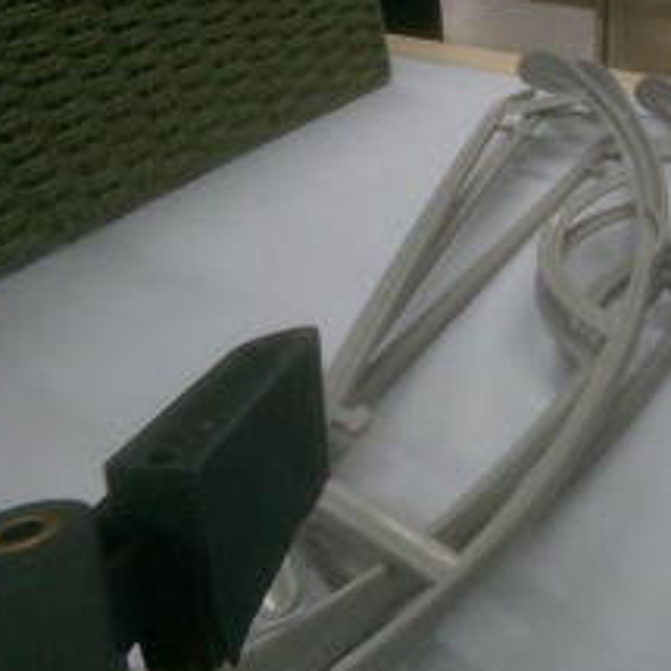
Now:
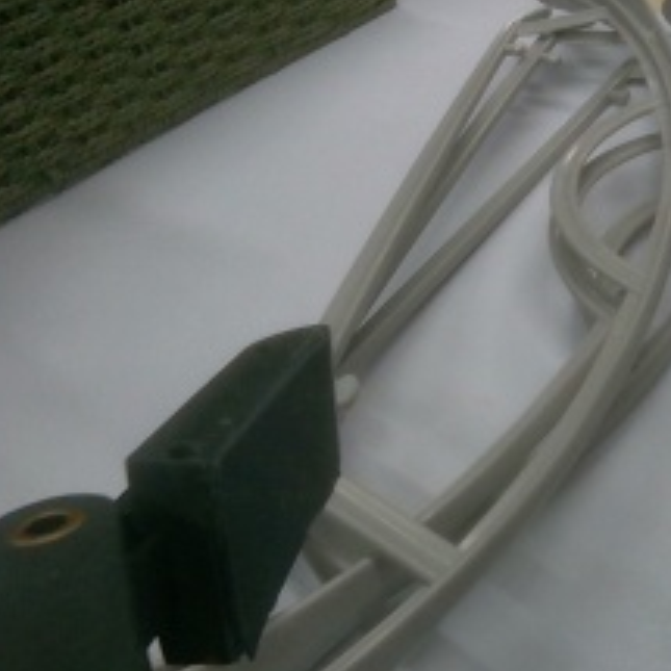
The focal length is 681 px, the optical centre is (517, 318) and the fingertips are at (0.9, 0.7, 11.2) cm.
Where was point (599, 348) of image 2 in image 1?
[582, 388]
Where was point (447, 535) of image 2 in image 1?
[451, 544]
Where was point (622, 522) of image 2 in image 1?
[604, 543]
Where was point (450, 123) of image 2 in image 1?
[448, 187]
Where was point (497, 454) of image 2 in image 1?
[492, 479]
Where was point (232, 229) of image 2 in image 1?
[237, 279]
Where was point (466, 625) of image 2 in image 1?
[462, 632]
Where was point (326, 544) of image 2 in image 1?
[338, 555]
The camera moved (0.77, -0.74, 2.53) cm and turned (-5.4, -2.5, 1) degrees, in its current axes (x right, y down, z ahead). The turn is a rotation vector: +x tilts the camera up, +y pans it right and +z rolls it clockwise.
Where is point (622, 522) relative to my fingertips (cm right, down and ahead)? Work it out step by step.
Same point in image 1: (604, 543)
Lens distortion: small
Corrected for the turn = (604, 543) rotated by (5.4, 2.5, -1) degrees = (635, 473)
Parallax in y = 473 − 522 = -49 px
Pixels from centre = 473 − 318 = 155 px
Depth = (focal length × move down − pixels from centre × move ahead) ÷ parallax = (681 × (-0.74) − 155 × 2.53) ÷ (-49) = (-503.94 − 392.15) ÷ (-49) = -896.09 ÷ (-49) = 18.3 cm
Right of the camera = (x − centre x) × depth ÷ focal length = (622 − 517) × 18.3 ÷ 681 = 2.8 cm
Down from the camera = (y − centre y) × depth ÷ focal length = (522 − 318) × 18.3 ÷ 681 = 5.5 cm
From the fingertips = (right, down, depth) − fingertips = (2.8, 5.5, 18.3) − (0.9, 0.7, 11.2) = (1.9, 4.8, 7.1) cm
Is that point where the fingertips would close? no
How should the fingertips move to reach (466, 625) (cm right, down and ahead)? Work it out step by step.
Same point in image 1: (462, 632)
Lens distortion: small
Corrected for the turn = (462, 632) rotated by (5.4, 2.5, -1) degrees = (498, 557)
Parallax in y = 557 − 625 = -68 px
Pixels from centre = 557 − 318 = 239 px
Depth = (focal length × move down − pixels from centre × move ahead) ÷ parallax = (681 × (-0.74) − 239 × 2.53) ÷ (-68) = (-503.94 − 604.67) ÷ (-68) = -1108.61 ÷ (-68) = 16.3 cm
Right of the camera = (x − centre x) × depth ÷ focal length = (466 − 517) × 16.3 ÷ 681 = -1.2 cm
Down from the camera = (y − centre y) × depth ÷ focal length = (625 − 318) × 16.3 ÷ 681 = 7.3 cm
From the fingertips = (right, down, depth) − fingertips = (-1.2, 7.3, 16.3) − (0.9, 0.7, 11.2) = (-2.1, 6.6, 5.1) cm
Is that point where the fingertips would close? no
